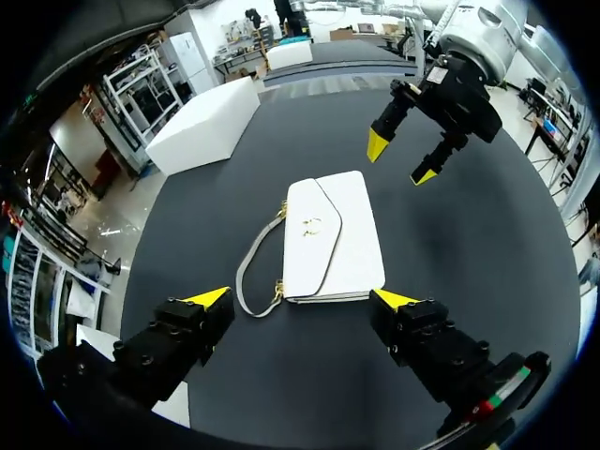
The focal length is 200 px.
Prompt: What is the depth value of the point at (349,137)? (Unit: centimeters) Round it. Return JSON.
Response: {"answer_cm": 48}

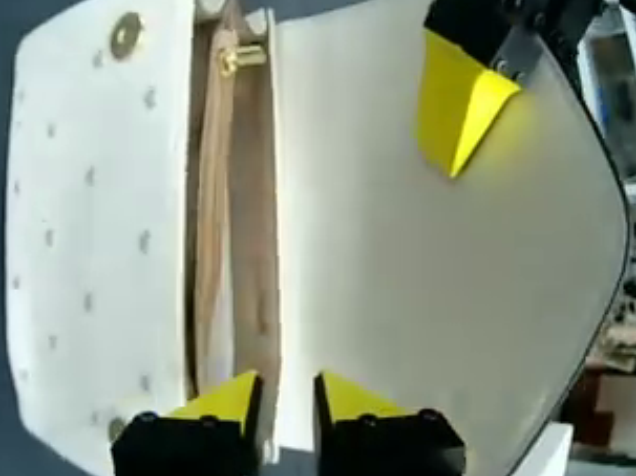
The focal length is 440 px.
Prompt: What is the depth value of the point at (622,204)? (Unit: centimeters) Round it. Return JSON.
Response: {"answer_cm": 10}

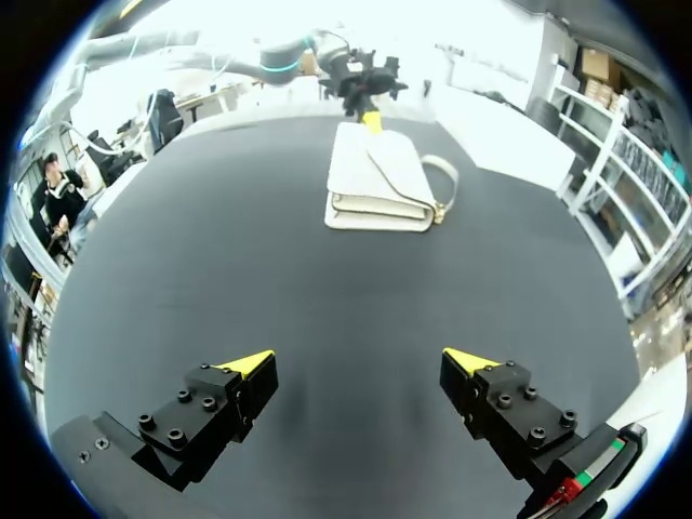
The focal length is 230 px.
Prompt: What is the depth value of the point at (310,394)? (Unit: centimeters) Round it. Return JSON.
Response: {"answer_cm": 17}

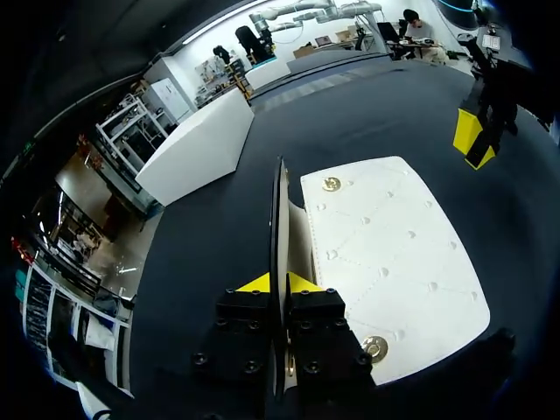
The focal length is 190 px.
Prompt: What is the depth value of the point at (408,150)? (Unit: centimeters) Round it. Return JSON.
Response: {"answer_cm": 25}

